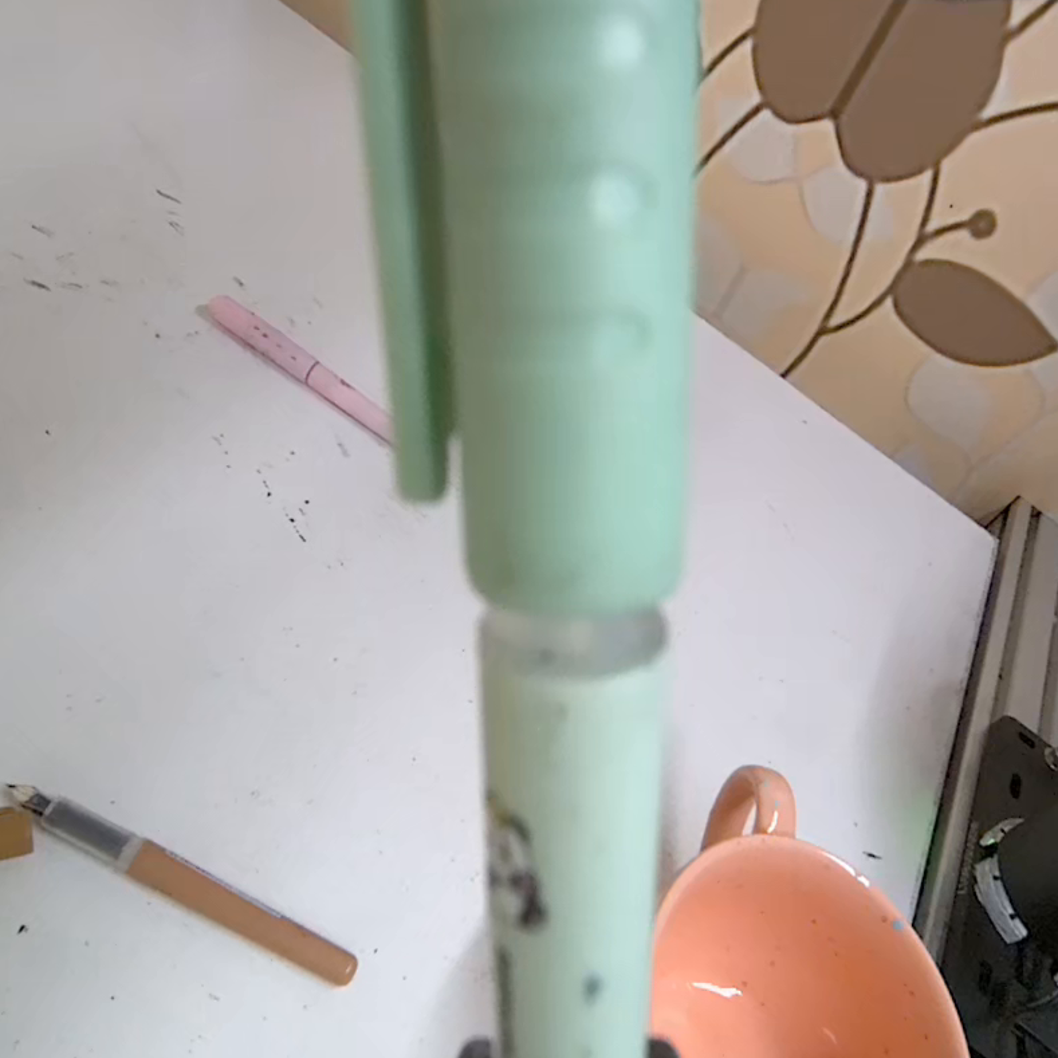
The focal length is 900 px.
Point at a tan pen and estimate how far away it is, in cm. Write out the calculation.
Pixel: (110, 842)
Endpoints: (8, 788), (353, 973)
Size in the image = √((353 − 8)² + (973 − 788)²) = 391 px
True size ≈ 12.7 cm
Depth = focal length × true size / size in the image = 900 × 12.7 / 391 = 29.2 cm
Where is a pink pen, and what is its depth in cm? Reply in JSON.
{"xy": [271, 345], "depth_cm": 44.5}
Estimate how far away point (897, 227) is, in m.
0.602
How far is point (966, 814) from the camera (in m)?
0.453
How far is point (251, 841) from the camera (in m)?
0.316
